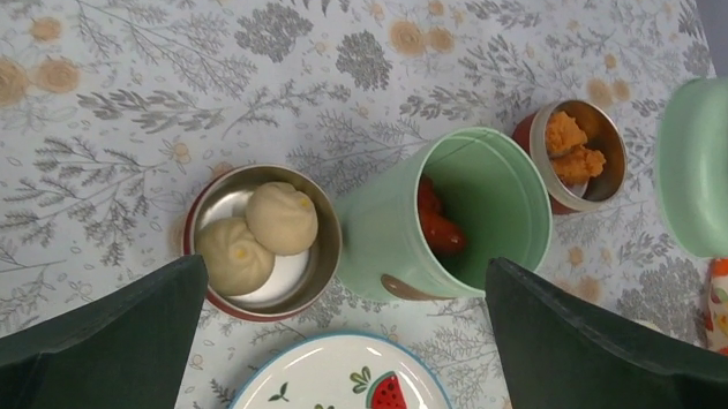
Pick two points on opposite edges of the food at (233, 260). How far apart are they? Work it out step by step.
Physical size ~ 5.9 cm
Endpoints: (206, 226), (256, 289)
Size in the image = sqrt((256 - 206)**2 + (289 - 226)**2) = 80 px
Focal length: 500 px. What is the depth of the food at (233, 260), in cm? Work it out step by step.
Distance = focal length * physical size / size in the image = 500 * 5.9 / 80 = 36.9 cm
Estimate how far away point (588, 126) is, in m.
0.527
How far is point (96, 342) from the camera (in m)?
0.085
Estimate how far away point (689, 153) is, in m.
0.265
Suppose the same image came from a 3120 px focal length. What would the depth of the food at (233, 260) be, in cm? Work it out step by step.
Distance = focal length * physical size / size in the image = 3120 * 5.9 / 80 = 230.1 cm
